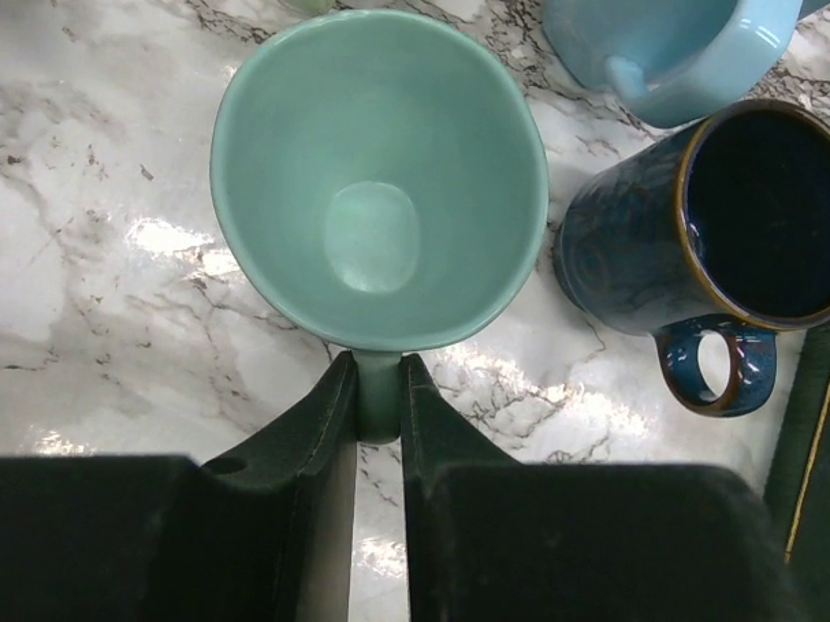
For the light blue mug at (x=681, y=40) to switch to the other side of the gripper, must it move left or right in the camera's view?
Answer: Left.
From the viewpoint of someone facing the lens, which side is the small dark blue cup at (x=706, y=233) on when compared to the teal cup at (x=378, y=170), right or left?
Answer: Left.
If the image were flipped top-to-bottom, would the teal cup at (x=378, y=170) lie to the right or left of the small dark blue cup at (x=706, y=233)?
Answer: Left.
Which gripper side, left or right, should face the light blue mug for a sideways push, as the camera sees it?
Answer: Right.
